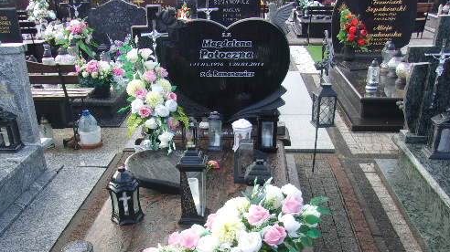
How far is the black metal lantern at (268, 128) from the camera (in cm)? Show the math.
Endpoints: (269, 110), (266, 151)
Physical size ≈ 26.6 cm
Size in the image = √((269 − 266)² + (151 − 110)²) = 41 px
Focal length ≈ 460 px
Distance = focal length × physical size / size in the image = 460 × 26.6 / 41 = 298.4 cm
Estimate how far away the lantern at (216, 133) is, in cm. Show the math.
Endpoints: (214, 111), (215, 150)
Physical size ≈ 25.3 cm
Size in the image = √((215 − 214)² + (150 − 111)²) = 39 px
Distance = focal length × physical size / size in the image = 460 × 25.3 / 39 = 298.4 cm
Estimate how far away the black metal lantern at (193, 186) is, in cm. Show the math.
Endpoints: (191, 147), (192, 224)
Physical size ≈ 39.1 cm
Size in the image = √((192 − 191)² + (224 − 147)²) = 77 px
Distance = focal length × physical size / size in the image = 460 × 39.1 / 77 = 233.6 cm
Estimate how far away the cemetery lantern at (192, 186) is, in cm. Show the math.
Endpoints: (192, 147), (193, 224)
Physical size ≈ 39.0 cm
Size in the image = √((193 − 192)² + (224 − 147)²) = 77 px
Distance = focal length × physical size / size in the image = 460 × 39.0 / 77 = 233.0 cm
